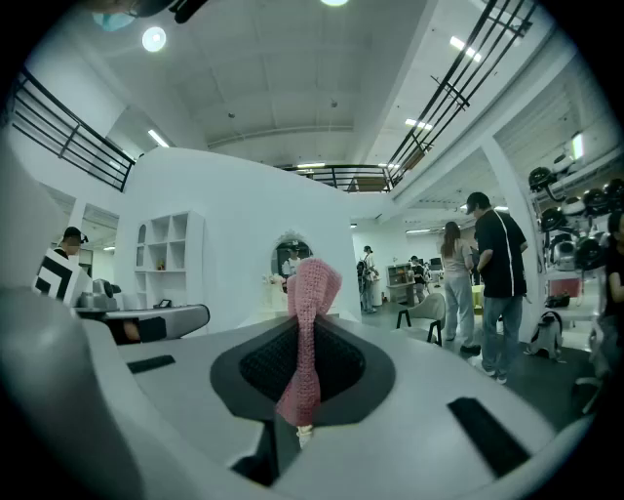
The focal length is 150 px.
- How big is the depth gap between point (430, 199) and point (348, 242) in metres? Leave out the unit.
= 1.69
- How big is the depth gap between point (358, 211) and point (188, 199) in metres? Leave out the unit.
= 1.98
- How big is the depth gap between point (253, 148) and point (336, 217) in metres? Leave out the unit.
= 3.10
